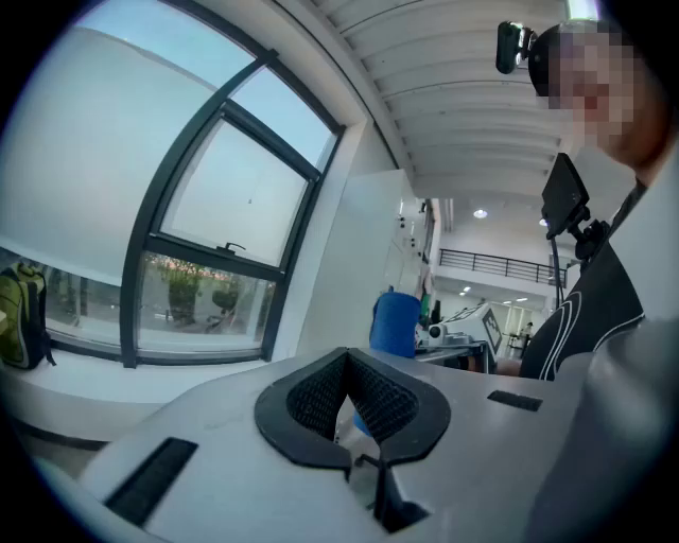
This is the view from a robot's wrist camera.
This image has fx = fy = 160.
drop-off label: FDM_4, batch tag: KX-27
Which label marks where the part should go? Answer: The part should go to FDM_4.
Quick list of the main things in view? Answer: Window, backpack, blue object, person, railing, gripper
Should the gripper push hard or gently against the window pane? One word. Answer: Gently
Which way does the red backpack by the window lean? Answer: The backpack is green, not red.
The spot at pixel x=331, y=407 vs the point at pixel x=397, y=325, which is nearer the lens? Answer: The spot at pixel x=331, y=407.
